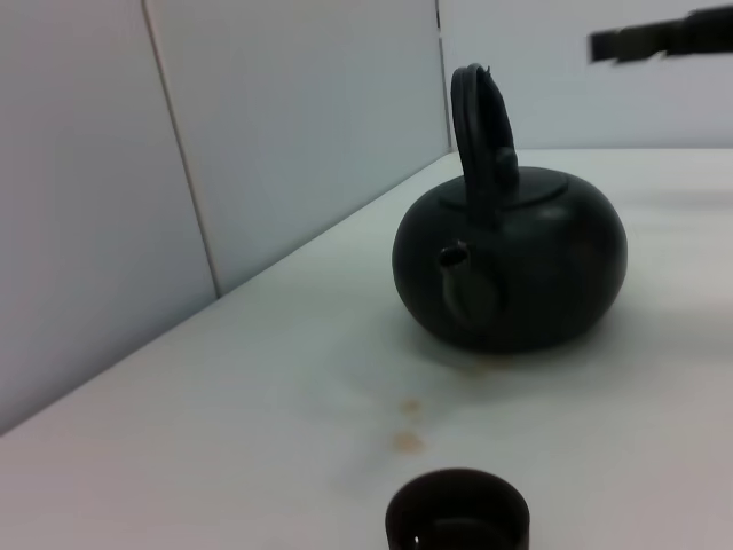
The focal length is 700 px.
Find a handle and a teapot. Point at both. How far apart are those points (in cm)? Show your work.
Handle: at (485, 138), depth ≈ 33.8 cm
Teapot: at (510, 252), depth ≈ 34.4 cm
Difference across the image ≈ 5.7 cm
Depth difference = 34.4 − 33.8 = 0.6 cm
Straight-line distance = √(difference across the image² + depth difference²) = √(5.7² + 0.6²) = 5.7 cm
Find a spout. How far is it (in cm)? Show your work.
Pixel: (470, 291)
Edges: (440, 252), (491, 324)
Apparent span = √((491 − 440)² + (324 − 252)²) = 88 px
Real span ≈ 4.7 cm
Distance from the camera = focal length × real span / apparent span = 700 × 4.7 / 88 = 37.4 cm
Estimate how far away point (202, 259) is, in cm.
52.5
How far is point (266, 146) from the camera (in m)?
0.56
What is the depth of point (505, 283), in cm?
34.6
